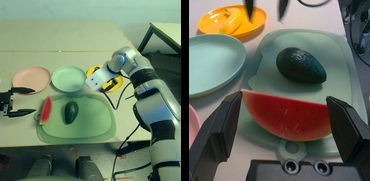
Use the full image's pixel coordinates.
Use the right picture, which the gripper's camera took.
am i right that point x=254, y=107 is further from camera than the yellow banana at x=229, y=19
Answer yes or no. no
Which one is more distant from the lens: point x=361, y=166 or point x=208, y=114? point x=208, y=114
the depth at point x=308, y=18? 45.8 centimeters
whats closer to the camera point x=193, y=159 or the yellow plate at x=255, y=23 point x=193, y=159
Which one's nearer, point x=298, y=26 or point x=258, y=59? point x=258, y=59
